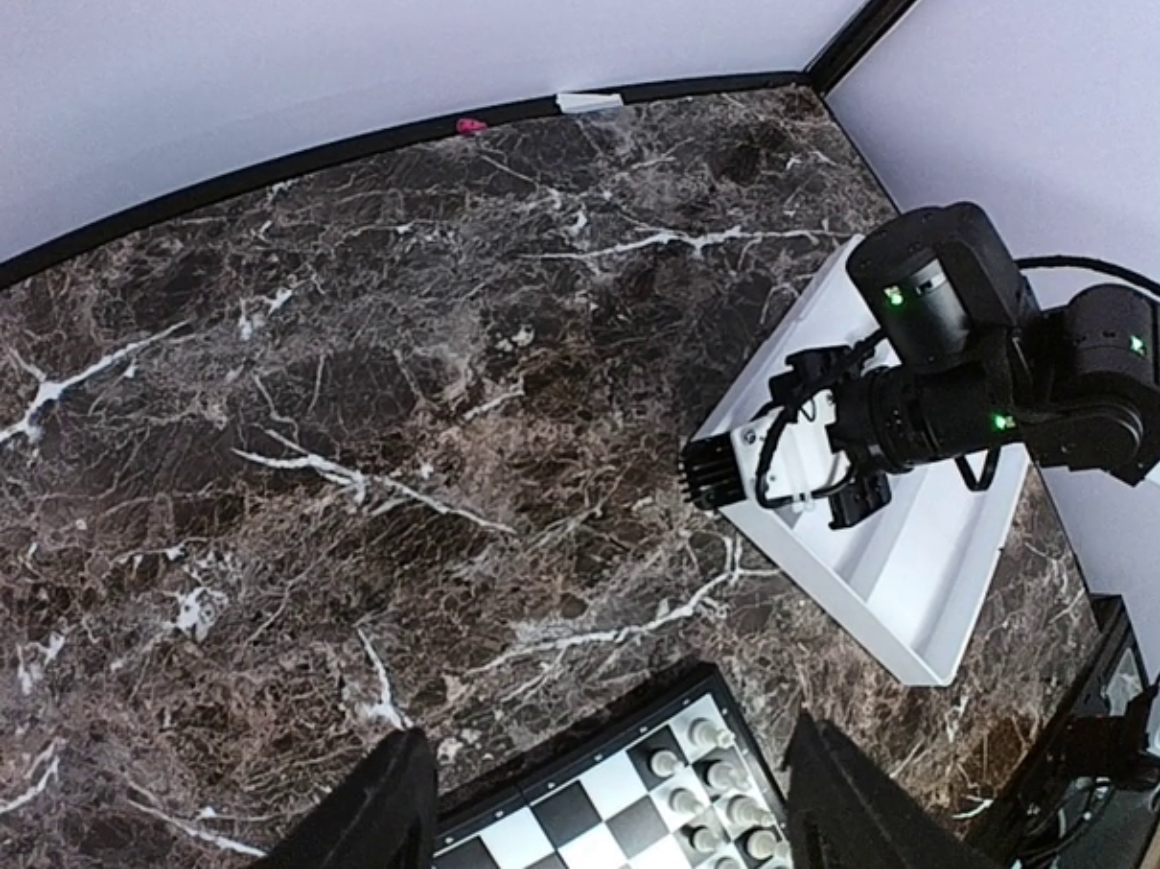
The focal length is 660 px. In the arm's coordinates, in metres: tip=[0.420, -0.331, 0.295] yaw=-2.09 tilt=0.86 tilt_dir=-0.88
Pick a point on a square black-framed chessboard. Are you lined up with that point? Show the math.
Square black-framed chessboard: at (672, 791)
Where the gripper would land if lowered straight down: (420, 682)
Error right in the image ≈ 0.146 m
Error up in the image ≈ -0.068 m
Image right, in the arm's axes = (cos(yaw), sin(yaw)) = (cos(-2.09), sin(-2.09)) = (-0.496, -0.868)
Image up, in the arm's axes = (-sin(yaw), cos(yaw)) = (0.868, -0.496)
Move = error right × image right + error up × image up = 0.146 × (-0.496, -0.868) + (-0.068) × (0.868, -0.496) = (-0.131, -0.093) m
Goal = tip + move = (0.420, -0.331) + (-0.131, -0.093) = (0.289, -0.424) m
Distance to move = √((-0.131)² + (-0.093)²) = 0.161 m
Lined up (within 0.02 m)? 0.161 ≥ 0.02, so no
